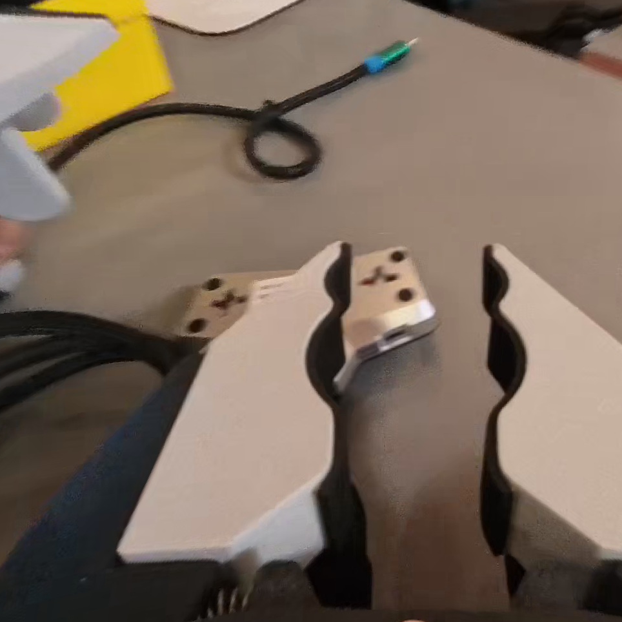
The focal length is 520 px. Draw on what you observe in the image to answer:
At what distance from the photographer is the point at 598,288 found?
19.8 centimetres

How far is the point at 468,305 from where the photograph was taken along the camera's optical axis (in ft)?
0.684

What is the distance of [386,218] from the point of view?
0.829ft

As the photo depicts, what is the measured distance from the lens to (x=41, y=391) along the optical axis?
23.3 centimetres

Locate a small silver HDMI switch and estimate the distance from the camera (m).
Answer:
(389, 311), 0.186 m

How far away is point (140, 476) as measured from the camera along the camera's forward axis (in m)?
0.080

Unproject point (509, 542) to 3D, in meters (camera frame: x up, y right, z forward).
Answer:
(-0.033, 0.029, 0.071)

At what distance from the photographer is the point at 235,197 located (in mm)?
289

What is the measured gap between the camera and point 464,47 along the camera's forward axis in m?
0.350

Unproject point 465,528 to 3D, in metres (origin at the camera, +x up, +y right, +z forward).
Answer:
(-0.067, 0.050, 0.156)

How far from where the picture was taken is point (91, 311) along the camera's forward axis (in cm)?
25.6
